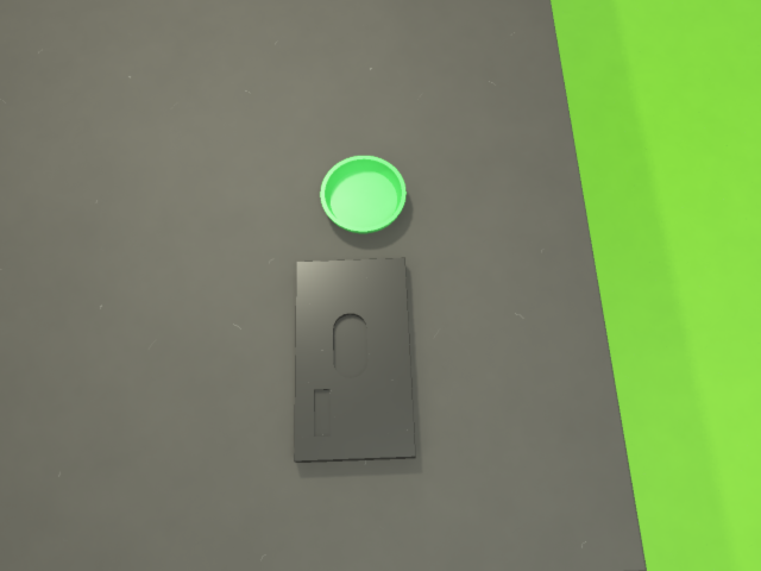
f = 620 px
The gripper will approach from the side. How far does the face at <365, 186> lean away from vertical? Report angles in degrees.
90

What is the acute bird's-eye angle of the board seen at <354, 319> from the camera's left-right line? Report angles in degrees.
88

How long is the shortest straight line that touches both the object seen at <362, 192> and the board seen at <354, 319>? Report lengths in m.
0.026

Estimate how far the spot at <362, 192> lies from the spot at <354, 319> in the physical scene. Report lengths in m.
0.129

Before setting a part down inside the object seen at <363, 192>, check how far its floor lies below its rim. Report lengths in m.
0.014

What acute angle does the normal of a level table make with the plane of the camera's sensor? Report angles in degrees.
70

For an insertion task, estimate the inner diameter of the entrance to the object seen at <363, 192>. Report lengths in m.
0.072

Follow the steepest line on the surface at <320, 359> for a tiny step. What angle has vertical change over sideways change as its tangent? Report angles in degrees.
0

